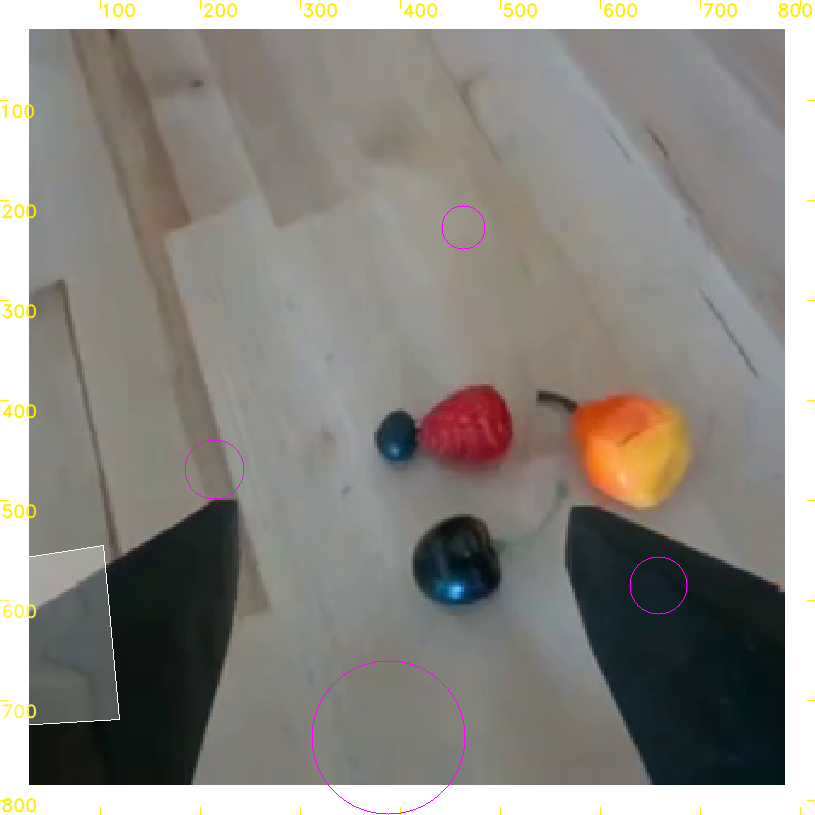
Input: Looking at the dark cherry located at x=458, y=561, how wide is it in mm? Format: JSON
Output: {"value_mm": 24}
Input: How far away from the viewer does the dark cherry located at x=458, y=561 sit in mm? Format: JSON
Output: {"value_mm": 187}
